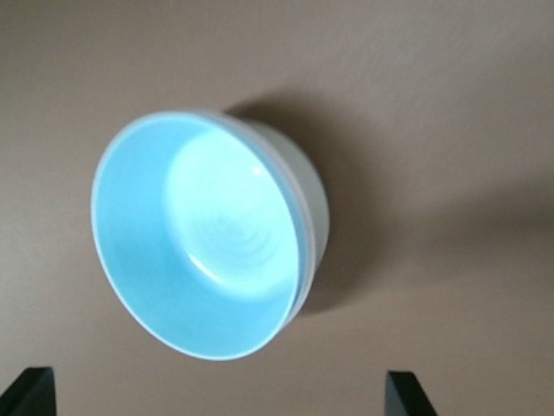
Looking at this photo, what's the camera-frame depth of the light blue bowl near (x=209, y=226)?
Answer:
Approximately 0.308 meters.
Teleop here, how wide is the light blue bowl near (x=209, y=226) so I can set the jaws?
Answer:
Approximately 0.119 meters.
